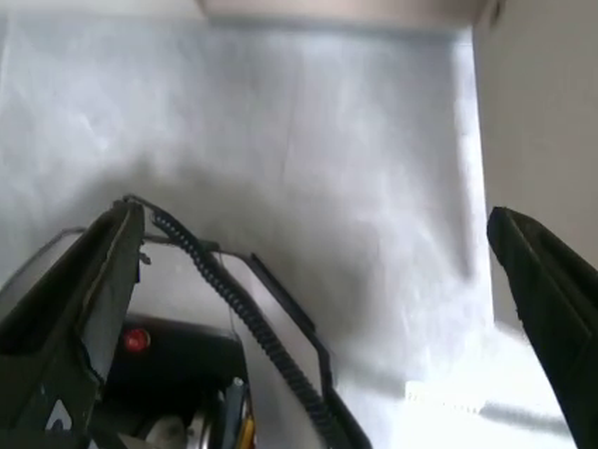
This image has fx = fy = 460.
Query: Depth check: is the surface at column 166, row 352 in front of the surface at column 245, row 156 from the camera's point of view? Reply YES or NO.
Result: YES.
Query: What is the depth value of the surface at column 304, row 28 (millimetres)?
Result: 764 mm.
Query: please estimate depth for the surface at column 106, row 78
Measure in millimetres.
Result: 828 mm.
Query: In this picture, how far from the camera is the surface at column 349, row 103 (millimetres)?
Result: 767 mm.
